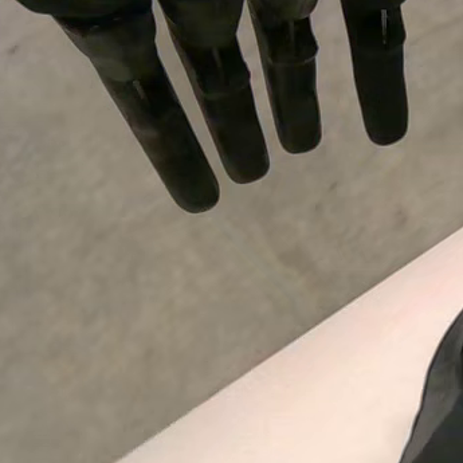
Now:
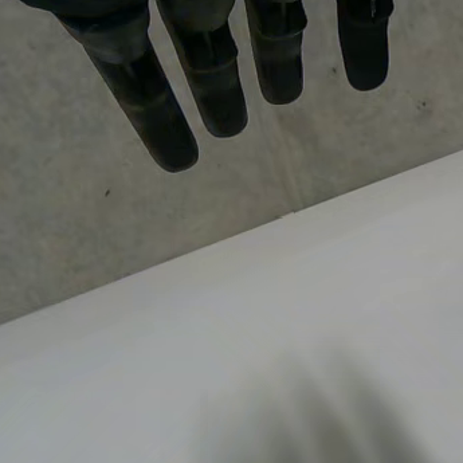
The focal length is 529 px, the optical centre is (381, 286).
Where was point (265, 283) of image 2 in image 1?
[299, 410]
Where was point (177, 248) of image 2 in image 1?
[215, 386]
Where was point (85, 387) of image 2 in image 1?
out of view
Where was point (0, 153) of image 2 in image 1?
[58, 344]
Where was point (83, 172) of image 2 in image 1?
[127, 342]
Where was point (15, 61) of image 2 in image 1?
[60, 267]
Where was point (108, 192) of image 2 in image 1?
[149, 354]
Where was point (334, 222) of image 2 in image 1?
[345, 337]
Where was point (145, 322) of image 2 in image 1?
out of view
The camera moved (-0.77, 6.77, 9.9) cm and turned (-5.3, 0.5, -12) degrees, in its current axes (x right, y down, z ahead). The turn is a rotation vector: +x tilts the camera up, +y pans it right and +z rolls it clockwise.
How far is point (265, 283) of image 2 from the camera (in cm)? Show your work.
In image 1: (299, 410)
Lens distortion: small
With the camera's turn undone = (299, 410) rotated by (5.3, -0.5, 12) degrees = (277, 340)
Shift in y = 340 − 283 = 57 px
Pixels from centre = 340 − 286 = 54 px
Depth = (focal length × move down − pixels from centre × move ahead) ÷ shift = (529 × 6.77 − 54 × 9.9) ÷ 57 = (3581.33 − 534.6) ÷ 57 = 3046.73 ÷ 57 = 53.5 cm
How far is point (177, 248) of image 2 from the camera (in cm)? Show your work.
In image 1: (215, 386)
Lens distortion: small
With the camera's turn undone = (215, 386) rotated by (5.3, -0.5, 12) degrees = (200, 300)
Shift in y = 300 − 248 = 52 px
Pixels from centre = 300 − 286 = 14 px
Depth = (focal length × move down − pixels from centre × move ahead) ÷ shift = (529 × 6.77 − 14 × 9.9) ÷ 52 = (3581.33 − 138.6) ÷ 52 = 3442.73 ÷ 52 = 66.2 cm
